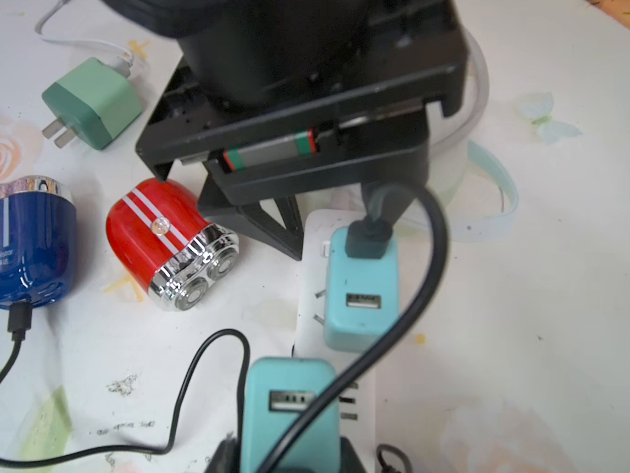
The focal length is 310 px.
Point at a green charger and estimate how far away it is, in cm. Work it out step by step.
Pixel: (94, 104)
Edges: (47, 137), (127, 80)
Size in the image = √((127 - 47)² + (137 - 80)²) = 98 px
Real size ≈ 6.6 cm
Distance = focal length · real size / size in the image = 310 · 6.6 / 98 = 20.9 cm
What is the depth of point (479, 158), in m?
0.218
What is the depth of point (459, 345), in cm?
17.8
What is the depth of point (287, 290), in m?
0.187
